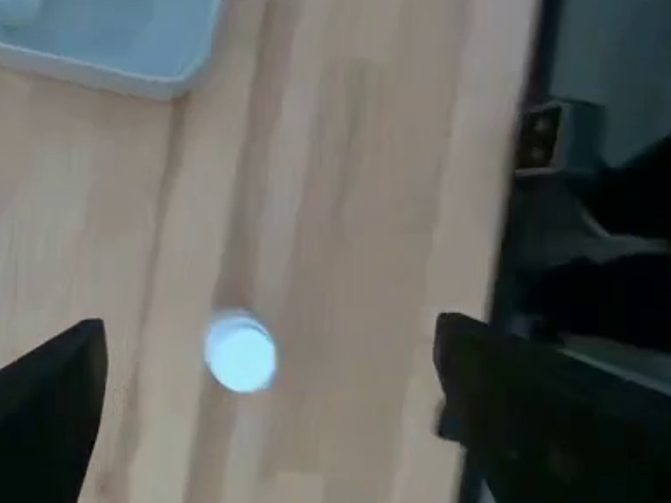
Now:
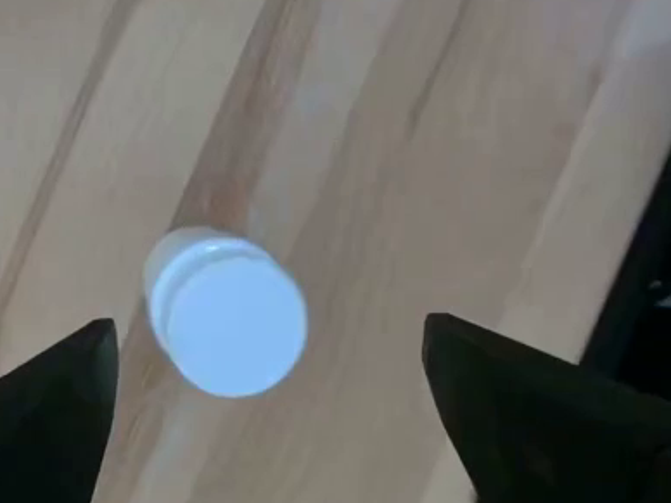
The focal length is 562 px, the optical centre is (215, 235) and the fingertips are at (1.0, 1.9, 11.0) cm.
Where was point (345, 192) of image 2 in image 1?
[304, 266]
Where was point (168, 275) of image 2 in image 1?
[211, 335]
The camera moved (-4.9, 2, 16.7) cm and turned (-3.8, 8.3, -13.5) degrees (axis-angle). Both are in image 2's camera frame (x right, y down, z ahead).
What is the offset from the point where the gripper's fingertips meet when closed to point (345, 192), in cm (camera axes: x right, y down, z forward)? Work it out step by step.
In image 1: (304, 266)
Lens distortion: small
Without the rotation = (304, 266) rotated by (3.8, -8.3, 13.5) degrees = (217, 239)
Disparity in x = 217 - 345 = -128 px
Pixels from centre = 217 - 215 = 2 px
Depth = (focal length * move right - pixels from centre * move ahead) / disparity = (562 * (-4.9) - 2 * 16.7) / (-128) = (-2753.8 - 33.4) / (-128) = -2787.2 / (-128) = 21.8 cm
Right of the camera = (x - centre x) * depth / focal length = (345 - 215) * 21.8 / 562 = 5.0 cm
Down from the camera = (y - centre y) * depth / focal length = (192 - 235) * 21.8 / 562 = -1.7 cm
From the fingertips = (right, down, depth) - fingertips = (5.0, -1.7, 21.8) - (1.0, 1.9, 11.0) = (4.0, -3.6, 10.8) cm
If I closed now, would that point be between the fingertips? no
